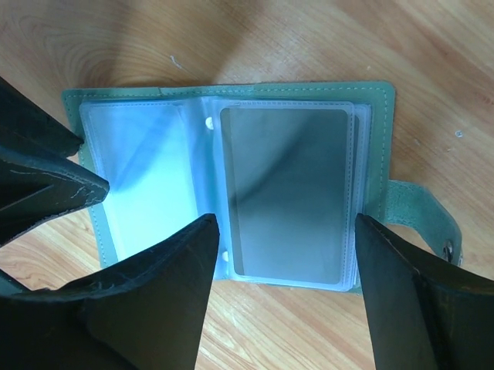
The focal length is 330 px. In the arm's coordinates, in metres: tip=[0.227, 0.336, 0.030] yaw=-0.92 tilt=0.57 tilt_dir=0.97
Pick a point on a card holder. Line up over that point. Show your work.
Card holder: pixel (261, 154)
Spot straight below the gripper: (277, 214)
Offset right in the image ≈ -0.007 m
Offset up in the image ≈ 0.029 m
Image right, in the arm's axes = (cos(yaw), sin(yaw)) = (cos(-0.92), sin(-0.92)) = (0.606, -0.796)
Image up, in the arm's axes = (-sin(yaw), cos(yaw)) = (0.796, 0.606)
Move = offset right × image right + offset up × image up = -0.007 × (0.606, -0.796) + 0.029 × (0.796, 0.606) = (0.019, 0.023) m
New position = tip + move = (0.227, 0.336) + (0.019, 0.023) = (0.246, 0.359) m
Distance to move = √(0.019² + 0.023²) = 0.030 m
Lined up before moving (within 0.02 m)? 0.030 ≥ 0.02, so no
